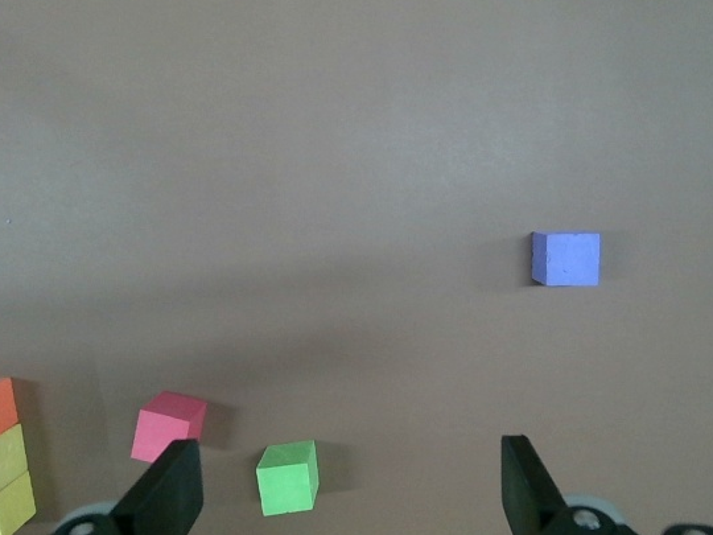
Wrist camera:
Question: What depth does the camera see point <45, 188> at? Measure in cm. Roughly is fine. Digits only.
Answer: 64

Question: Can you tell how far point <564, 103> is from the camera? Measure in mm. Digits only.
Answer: 585

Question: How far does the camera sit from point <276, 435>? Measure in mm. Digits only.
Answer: 658

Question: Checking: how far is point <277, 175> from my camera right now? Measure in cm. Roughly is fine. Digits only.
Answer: 62

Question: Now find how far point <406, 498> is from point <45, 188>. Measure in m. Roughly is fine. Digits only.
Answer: 0.59

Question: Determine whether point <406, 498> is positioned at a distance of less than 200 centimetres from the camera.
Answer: yes

